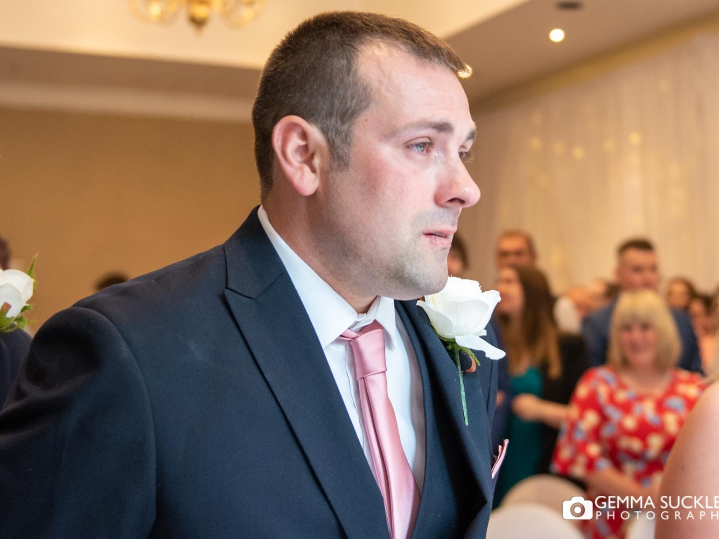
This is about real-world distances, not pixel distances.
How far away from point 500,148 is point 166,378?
799 cm

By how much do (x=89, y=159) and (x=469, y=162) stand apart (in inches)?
321

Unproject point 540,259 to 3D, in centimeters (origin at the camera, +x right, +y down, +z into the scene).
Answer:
(176, -10, 845)

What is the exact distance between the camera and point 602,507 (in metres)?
3.58

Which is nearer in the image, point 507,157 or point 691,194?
point 691,194

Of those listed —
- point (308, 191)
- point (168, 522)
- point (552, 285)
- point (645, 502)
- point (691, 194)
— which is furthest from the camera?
point (552, 285)

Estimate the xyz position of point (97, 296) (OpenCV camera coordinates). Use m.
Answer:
(-0.41, 0.04, 1.36)

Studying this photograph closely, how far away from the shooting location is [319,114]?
4.93ft

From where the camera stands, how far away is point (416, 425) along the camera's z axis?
5.14 feet

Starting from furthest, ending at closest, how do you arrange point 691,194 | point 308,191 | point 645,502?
1. point 691,194
2. point 645,502
3. point 308,191

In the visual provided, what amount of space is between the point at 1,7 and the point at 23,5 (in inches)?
7.1

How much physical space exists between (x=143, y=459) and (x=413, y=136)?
0.68 m

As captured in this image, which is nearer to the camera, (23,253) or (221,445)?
(221,445)

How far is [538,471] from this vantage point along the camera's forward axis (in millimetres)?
4230

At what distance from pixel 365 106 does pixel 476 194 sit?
0.24m

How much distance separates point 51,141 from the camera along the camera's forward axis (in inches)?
354

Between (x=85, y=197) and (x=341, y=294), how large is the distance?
8.14 meters

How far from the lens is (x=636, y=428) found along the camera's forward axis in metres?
3.71

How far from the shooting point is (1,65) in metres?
7.97

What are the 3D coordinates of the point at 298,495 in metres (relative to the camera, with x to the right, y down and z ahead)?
(-0.09, 0.35, 1.33)

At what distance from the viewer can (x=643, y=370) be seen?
3.90m

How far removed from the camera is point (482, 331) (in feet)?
5.43

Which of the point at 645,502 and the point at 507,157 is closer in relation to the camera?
the point at 645,502
